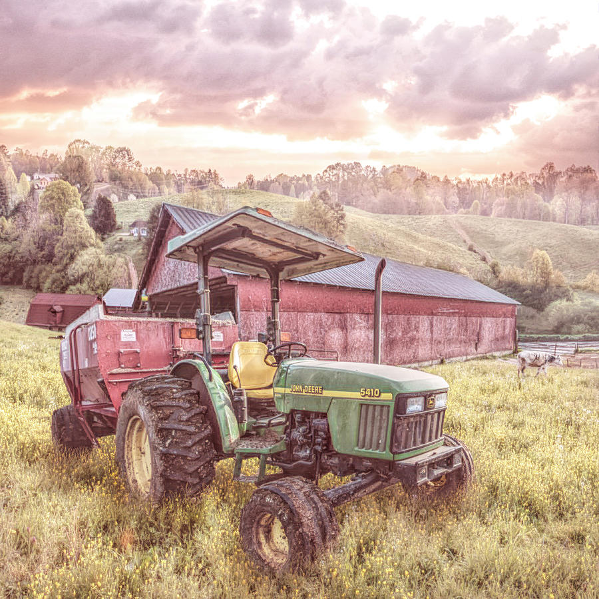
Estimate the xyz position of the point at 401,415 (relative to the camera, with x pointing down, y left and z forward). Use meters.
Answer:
(0.86, -0.75, 3.47)

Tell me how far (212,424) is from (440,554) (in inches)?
83.7

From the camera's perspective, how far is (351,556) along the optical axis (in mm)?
3588

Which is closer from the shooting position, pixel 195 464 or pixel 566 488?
pixel 195 464

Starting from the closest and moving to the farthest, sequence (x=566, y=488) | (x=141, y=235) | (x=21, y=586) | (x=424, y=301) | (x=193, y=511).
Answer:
(x=21, y=586)
(x=193, y=511)
(x=566, y=488)
(x=424, y=301)
(x=141, y=235)

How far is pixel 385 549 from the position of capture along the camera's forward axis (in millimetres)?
3545

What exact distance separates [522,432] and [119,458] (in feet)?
18.9

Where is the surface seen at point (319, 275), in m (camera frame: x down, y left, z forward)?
(-0.92, -0.77, 17.84)

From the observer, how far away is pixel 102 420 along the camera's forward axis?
578cm

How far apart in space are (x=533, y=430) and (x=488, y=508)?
356cm

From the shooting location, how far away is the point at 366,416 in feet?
11.7

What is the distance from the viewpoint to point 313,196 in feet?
190

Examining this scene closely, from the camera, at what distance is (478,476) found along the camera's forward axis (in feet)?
16.9

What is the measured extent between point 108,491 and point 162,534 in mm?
1115

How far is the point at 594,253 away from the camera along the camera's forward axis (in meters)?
72.4

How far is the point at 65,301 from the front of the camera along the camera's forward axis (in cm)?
4306

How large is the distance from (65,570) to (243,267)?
3188 millimetres

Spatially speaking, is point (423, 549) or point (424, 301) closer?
point (423, 549)

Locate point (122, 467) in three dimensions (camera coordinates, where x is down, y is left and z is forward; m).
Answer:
(1.62, 1.71, 4.54)

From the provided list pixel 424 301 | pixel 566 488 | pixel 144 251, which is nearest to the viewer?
pixel 566 488

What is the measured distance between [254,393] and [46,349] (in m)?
16.6

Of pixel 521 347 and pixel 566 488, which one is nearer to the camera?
pixel 566 488

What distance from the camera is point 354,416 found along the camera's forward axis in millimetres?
3574
